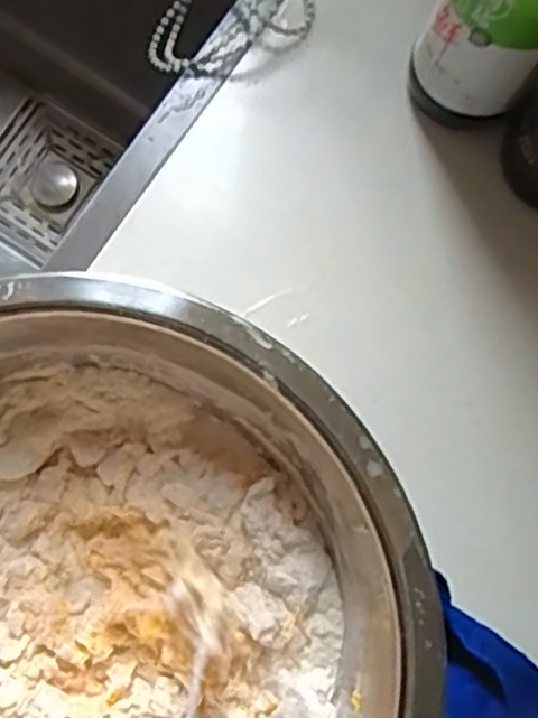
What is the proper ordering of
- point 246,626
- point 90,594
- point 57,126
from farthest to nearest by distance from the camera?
point 57,126 > point 90,594 > point 246,626

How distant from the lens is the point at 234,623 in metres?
0.333

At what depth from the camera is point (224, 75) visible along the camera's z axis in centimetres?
45.2

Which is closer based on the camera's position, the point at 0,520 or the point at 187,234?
the point at 0,520

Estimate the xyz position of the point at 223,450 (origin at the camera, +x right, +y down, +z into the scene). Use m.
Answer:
(-0.023, 0.044, 0.358)

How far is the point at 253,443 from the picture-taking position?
1.165ft

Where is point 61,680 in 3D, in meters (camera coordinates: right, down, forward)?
(-0.100, 0.154, 0.348)

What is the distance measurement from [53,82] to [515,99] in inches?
16.22

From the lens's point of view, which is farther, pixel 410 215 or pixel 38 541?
pixel 410 215

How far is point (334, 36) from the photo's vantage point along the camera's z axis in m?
0.464

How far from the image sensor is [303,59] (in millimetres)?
456

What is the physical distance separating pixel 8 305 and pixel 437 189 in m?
0.261

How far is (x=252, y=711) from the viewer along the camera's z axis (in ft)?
1.105

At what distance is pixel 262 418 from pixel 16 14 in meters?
0.513

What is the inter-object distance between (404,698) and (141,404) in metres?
0.166

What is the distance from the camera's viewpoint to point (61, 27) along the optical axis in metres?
0.651

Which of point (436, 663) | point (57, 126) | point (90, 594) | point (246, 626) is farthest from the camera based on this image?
point (57, 126)

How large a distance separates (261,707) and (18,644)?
4.59 inches

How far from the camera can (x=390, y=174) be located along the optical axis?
1.482 ft

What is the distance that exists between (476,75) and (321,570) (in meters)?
0.248

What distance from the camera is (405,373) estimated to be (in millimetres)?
428

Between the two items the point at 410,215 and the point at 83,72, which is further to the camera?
the point at 83,72

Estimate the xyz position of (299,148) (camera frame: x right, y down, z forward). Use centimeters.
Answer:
(1.4, -11.8, 44.9)
